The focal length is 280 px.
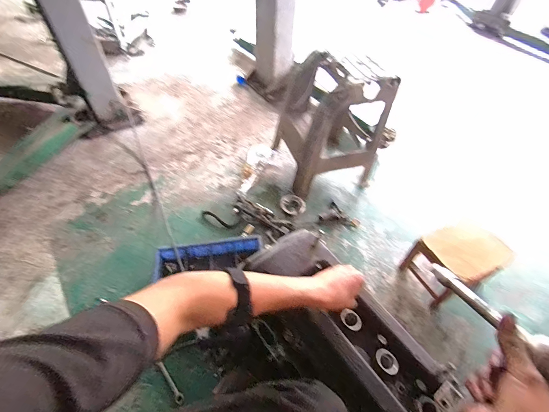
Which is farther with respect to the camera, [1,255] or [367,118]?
[367,118]

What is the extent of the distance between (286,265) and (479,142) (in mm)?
2517

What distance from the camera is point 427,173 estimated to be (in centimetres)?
244.1

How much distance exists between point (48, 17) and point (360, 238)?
6.342ft

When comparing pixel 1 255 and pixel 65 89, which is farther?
pixel 65 89

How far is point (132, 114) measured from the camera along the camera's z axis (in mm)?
1975

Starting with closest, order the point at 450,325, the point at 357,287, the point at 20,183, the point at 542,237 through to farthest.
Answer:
the point at 357,287 → the point at 450,325 → the point at 20,183 → the point at 542,237

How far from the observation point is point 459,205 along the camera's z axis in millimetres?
2175

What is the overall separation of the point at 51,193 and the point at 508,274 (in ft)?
7.775

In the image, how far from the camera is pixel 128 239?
4.542ft

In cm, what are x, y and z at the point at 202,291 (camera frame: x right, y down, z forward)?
(-8.1, 9.7, 31.9)

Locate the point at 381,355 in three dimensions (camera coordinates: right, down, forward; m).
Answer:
(0.193, 0.270, 0.509)

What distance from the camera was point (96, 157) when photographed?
5.844 feet

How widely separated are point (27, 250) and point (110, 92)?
1064 millimetres

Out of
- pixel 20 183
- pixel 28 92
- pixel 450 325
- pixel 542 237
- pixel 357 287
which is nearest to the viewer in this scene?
pixel 357 287

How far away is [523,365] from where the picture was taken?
9.85 inches

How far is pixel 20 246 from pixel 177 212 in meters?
0.703

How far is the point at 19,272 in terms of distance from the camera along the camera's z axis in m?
1.170

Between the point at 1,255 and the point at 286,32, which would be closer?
the point at 1,255

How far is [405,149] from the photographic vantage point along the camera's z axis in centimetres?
263.1

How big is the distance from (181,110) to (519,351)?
2.267 metres

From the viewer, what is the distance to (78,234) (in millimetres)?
1331

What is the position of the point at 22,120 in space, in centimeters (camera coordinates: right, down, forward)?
(-180.0, -60.8, 200.8)
